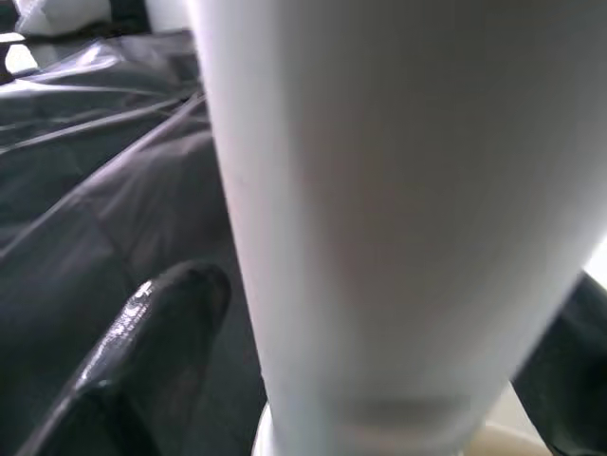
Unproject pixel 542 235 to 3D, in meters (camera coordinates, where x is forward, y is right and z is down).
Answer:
(0.055, 0.034, 0.002)

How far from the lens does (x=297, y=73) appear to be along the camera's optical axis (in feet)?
0.141

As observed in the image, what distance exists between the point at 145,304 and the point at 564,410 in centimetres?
7.5

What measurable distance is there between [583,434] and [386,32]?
0.225 feet

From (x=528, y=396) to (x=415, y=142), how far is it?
0.058 metres

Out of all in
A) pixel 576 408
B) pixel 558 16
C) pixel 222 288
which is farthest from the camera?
pixel 222 288

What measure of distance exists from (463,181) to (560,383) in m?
0.043

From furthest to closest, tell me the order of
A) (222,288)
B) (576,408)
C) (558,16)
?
(222,288), (576,408), (558,16)

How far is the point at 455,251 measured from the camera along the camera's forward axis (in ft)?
0.171

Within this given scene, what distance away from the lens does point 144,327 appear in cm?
6.6

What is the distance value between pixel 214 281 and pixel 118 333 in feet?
0.084

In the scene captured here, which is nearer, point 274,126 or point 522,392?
point 274,126

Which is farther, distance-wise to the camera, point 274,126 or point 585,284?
point 585,284

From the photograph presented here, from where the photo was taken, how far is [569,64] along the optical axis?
0.134ft

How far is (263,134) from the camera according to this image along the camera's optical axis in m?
0.048

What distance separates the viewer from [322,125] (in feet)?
0.147

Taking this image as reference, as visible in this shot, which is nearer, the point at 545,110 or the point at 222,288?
the point at 545,110

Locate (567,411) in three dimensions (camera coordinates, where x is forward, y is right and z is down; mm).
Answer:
(64, 44, 31)

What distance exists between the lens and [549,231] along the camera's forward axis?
0.180 feet

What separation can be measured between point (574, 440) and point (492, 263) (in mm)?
36

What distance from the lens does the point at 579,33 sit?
0.039 meters

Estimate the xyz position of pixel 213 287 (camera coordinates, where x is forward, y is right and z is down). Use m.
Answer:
(0.086, -0.020, 0.014)

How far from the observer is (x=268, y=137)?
48mm
